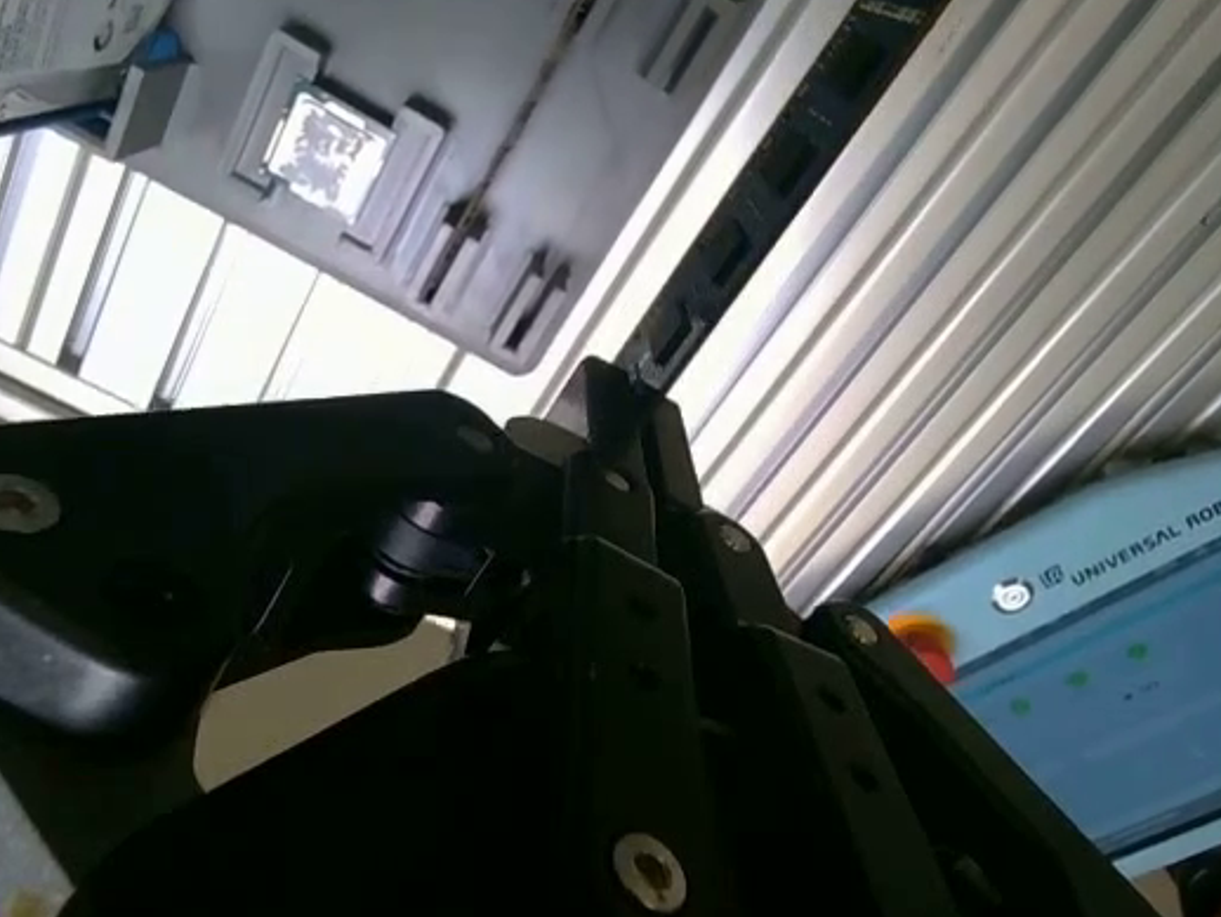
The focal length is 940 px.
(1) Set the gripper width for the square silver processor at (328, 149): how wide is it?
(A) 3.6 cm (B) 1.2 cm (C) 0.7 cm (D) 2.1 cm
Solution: (A) 3.6 cm
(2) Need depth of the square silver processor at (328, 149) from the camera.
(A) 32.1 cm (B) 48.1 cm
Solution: (A) 32.1 cm
